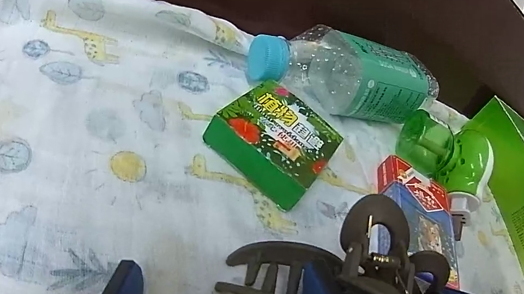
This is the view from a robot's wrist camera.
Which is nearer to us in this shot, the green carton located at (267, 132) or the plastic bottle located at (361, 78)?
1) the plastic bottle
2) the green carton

2

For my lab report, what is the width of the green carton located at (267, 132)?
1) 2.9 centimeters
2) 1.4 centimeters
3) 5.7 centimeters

3

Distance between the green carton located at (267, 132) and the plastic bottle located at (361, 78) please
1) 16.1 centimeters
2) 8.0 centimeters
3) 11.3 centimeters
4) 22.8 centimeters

2

